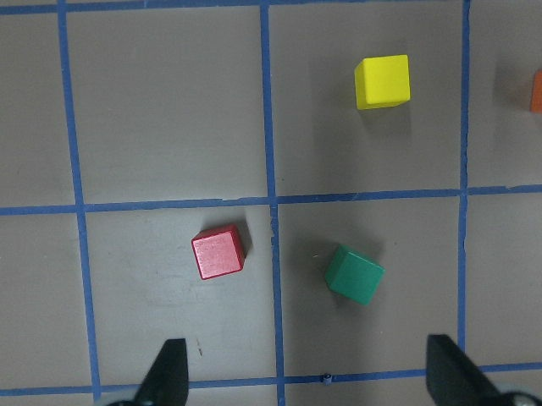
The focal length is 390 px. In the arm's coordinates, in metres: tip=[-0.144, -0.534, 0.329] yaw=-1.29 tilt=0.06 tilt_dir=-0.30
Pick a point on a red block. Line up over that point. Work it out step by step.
Red block: at (217, 247)
Going straight down, the gripper lands at: (276, 235)
Offset right in the image: about -0.068 m
Offset up in the image: about -0.005 m
Image right, in the arm's axes = (cos(yaw), sin(yaw)) = (cos(-1.29), sin(-1.29)) = (0.277, -0.961)
Image up, in the arm's axes = (-sin(yaw), cos(yaw)) = (0.961, 0.277)
Move = offset right * image right + offset up * image up = -0.068 * (0.277, -0.961) + (-0.005) * (0.961, 0.277) = (-0.024, 0.064) m
New position = tip + move = (-0.144, -0.534) + (-0.024, 0.064) = (-0.168, -0.470) m
Distance to move = sqrt((-0.024)^2 + 0.064^2) = 0.068 m
Lined up to begin with (within 0.02 m)? 0.068 >= 0.02, so no
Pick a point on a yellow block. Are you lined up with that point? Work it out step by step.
Yellow block: at (383, 80)
Going straight down, the gripper lands at: (276, 235)
Offset right in the image: about 0.118 m
Offset up in the image: about 0.174 m
Image right, in the arm's axes = (cos(yaw), sin(yaw)) = (cos(-1.29), sin(-1.29)) = (0.277, -0.961)
Image up, in the arm's axes = (-sin(yaw), cos(yaw)) = (0.961, 0.277)
Move = offset right * image right + offset up * image up = 0.118 * (0.277, -0.961) + 0.174 * (0.961, 0.277) = (0.200, -0.065) m
New position = tip + move = (-0.144, -0.534) + (0.200, -0.065) = (0.056, -0.599) m
Distance to move = sqrt(0.200^2 + (-0.065)^2) = 0.210 m
Lined up (within 0.02 m)? 0.210 >= 0.02, so no
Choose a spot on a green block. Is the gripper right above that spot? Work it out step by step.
Green block: at (354, 275)
Going straight down, the gripper lands at: (276, 235)
Offset right in the image: about 0.086 m
Offset up in the image: about -0.041 m
Image right, in the arm's axes = (cos(yaw), sin(yaw)) = (cos(-1.29), sin(-1.29)) = (0.277, -0.961)
Image up, in the arm's axes = (-sin(yaw), cos(yaw)) = (0.961, 0.277)
Move = offset right * image right + offset up * image up = 0.086 * (0.277, -0.961) + (-0.041) * (0.961, 0.277) = (-0.016, -0.094) m
New position = tip + move = (-0.144, -0.534) + (-0.016, -0.094) = (-0.160, -0.628) m
Distance to move = sqrt((-0.016)^2 + (-0.094)^2) = 0.095 m
Lined up (within 0.02 m)? 0.095 >= 0.02, so no
